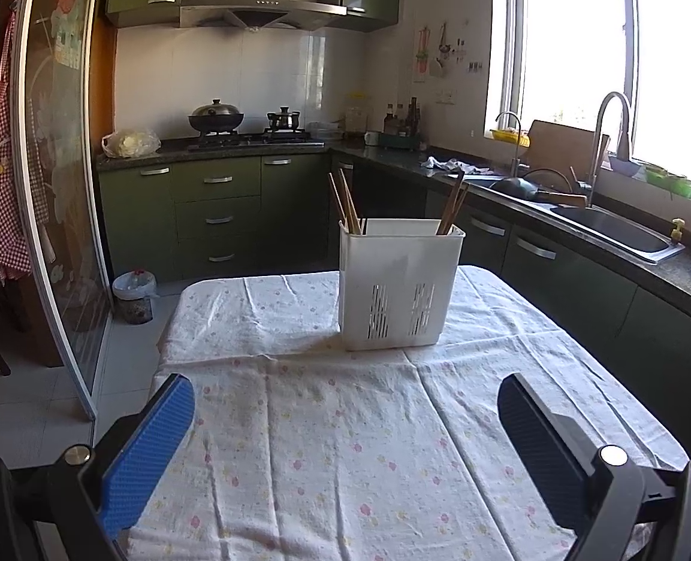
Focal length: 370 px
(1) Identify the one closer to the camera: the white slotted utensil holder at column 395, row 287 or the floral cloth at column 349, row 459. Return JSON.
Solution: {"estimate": "floral cloth"}
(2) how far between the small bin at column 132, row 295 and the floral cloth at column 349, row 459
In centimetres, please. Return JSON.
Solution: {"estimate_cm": 169}
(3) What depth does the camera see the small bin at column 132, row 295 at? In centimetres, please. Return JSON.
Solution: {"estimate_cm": 163}
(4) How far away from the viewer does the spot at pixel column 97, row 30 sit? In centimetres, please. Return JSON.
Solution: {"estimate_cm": 132}
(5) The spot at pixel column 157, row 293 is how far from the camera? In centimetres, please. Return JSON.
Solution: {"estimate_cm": 192}
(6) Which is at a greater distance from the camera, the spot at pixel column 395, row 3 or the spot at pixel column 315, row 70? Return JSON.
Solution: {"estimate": "spot at pixel column 315, row 70"}
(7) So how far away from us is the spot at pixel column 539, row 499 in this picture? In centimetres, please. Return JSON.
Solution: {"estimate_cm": 26}
